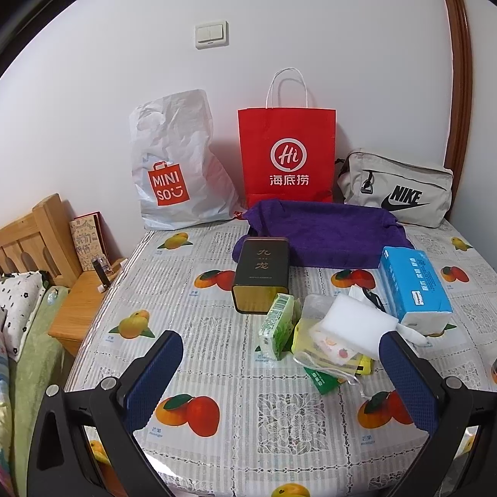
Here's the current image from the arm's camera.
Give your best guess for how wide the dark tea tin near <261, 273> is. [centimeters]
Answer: I'd say 7.8 cm.
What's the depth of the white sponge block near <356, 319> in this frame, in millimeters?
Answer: Depth: 252 mm.
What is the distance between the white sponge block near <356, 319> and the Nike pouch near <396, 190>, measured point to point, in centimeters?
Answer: Approximately 44.5 cm.
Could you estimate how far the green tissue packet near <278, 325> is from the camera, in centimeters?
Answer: Estimated at 27.1 cm.
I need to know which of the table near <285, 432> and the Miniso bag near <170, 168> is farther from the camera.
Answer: It's the Miniso bag.
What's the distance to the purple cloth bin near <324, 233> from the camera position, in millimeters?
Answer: Its depth is about 526 mm.
